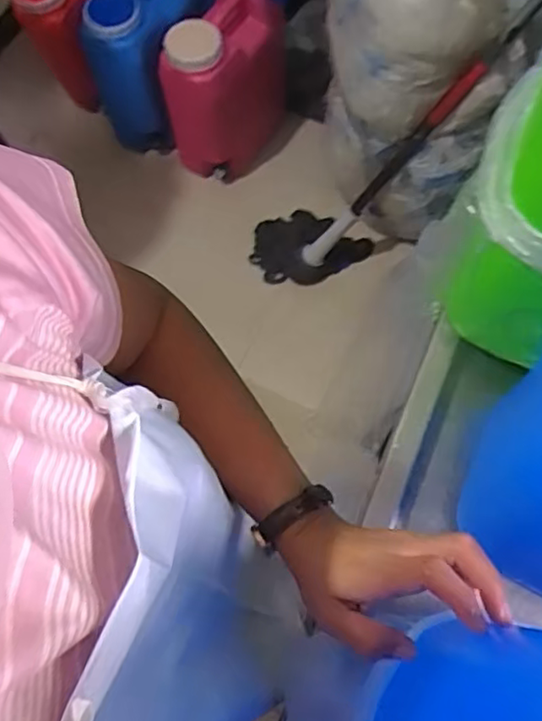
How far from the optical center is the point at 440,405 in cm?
57.7

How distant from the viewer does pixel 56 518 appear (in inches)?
10.25

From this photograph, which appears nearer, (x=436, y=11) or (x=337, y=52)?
(x=436, y=11)

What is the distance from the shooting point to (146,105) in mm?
1440

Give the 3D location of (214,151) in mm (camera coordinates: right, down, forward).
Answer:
(-134, -494, 1476)

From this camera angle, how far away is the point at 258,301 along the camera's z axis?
1.552 meters

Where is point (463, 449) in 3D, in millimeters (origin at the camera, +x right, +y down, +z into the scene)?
(164, 76, 531)

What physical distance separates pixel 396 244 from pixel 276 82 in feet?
1.635

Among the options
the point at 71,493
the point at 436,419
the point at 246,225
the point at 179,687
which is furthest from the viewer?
the point at 246,225

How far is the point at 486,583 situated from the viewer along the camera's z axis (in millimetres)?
347

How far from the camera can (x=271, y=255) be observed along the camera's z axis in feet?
5.040

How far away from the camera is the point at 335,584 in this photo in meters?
0.384

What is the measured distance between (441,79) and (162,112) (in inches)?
26.36

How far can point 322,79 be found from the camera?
1.565 m

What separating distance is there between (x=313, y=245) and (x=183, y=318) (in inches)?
40.20

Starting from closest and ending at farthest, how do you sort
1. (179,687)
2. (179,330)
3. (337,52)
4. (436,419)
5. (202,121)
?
(179,687) → (179,330) → (436,419) → (337,52) → (202,121)

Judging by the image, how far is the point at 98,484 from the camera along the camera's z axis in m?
0.284

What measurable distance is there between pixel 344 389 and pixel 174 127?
743mm

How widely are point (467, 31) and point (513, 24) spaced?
85mm

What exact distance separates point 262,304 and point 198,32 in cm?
61.8

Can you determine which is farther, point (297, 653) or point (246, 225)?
point (246, 225)

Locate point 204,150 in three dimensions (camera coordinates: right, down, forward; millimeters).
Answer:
(-158, -503, 1499)

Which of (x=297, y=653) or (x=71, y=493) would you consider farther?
(x=297, y=653)
